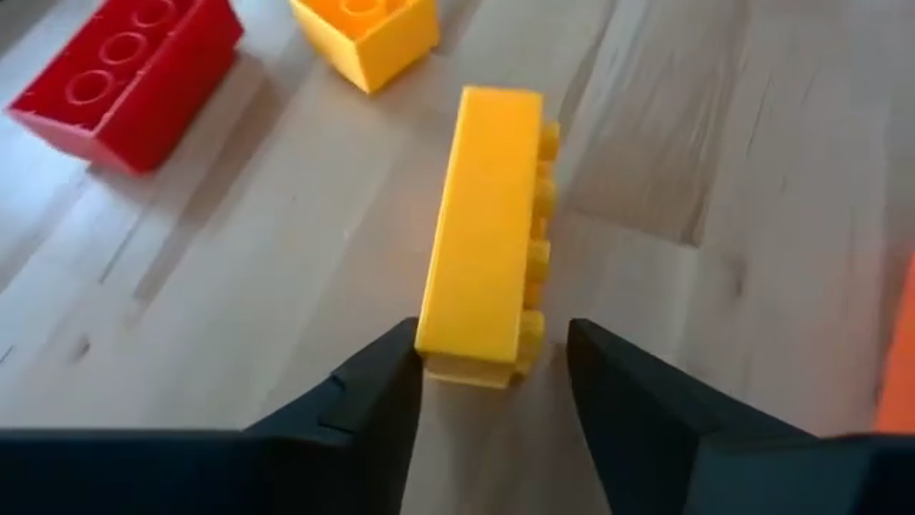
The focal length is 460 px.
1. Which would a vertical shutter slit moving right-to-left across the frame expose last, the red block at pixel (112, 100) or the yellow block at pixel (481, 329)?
The red block.
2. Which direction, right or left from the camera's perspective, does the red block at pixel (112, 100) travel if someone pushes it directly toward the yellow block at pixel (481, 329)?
Right.
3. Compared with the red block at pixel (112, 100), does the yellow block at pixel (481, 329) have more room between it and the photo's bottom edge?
No.
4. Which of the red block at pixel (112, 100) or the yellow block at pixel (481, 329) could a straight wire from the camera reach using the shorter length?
The yellow block.
